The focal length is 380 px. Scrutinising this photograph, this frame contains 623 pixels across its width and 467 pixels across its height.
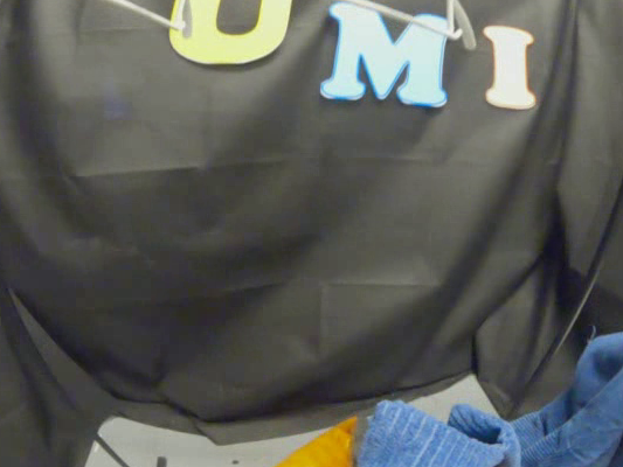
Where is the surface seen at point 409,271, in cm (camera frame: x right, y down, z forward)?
(27.8, 12.4, 103.2)

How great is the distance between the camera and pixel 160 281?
911 mm

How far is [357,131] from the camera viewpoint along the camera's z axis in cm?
87.2

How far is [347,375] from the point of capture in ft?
3.666

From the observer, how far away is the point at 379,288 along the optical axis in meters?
1.026

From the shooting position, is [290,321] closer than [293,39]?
No

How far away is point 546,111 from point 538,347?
929mm

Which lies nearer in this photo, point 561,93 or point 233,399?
point 561,93

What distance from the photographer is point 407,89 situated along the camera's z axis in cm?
86.7

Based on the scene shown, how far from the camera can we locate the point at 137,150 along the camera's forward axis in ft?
2.567

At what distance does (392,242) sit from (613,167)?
2.206 feet

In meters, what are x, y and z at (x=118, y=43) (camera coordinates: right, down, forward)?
(-0.481, -0.495, 0.690)

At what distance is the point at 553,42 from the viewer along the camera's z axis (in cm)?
80.4

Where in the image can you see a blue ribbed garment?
[551,439]

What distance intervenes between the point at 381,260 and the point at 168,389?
0.834m

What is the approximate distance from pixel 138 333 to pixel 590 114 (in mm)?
1482

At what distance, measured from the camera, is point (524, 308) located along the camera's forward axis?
1152 millimetres

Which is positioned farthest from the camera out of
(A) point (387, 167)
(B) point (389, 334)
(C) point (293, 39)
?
(B) point (389, 334)
